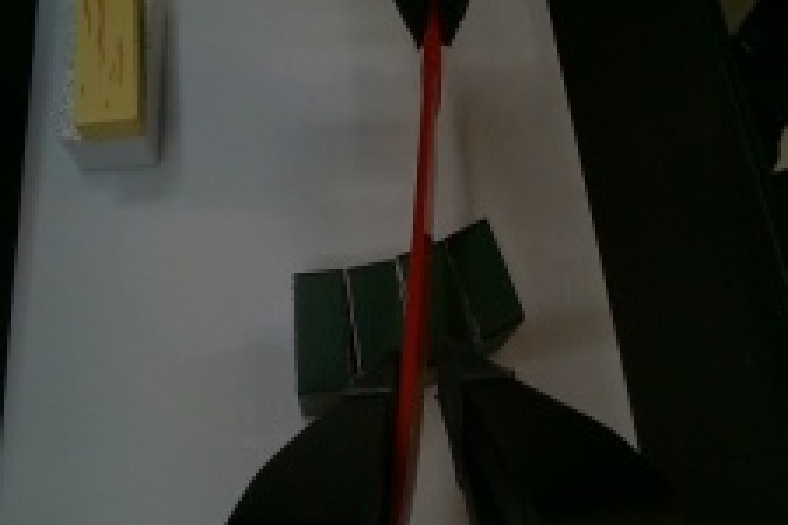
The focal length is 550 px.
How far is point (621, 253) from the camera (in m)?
0.297
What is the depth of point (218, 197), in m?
0.278
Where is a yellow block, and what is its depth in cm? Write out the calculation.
Location: (110, 75)
Opposite edges: (75, 40), (141, 40)
Size in pixels = 141 - 75 = 66 px
Actual size: about 3.0 cm
Distance from the camera = focal length * actual size / size in pixels = 550 * 3.0 / 66 = 25.0 cm
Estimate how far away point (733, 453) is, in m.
0.275
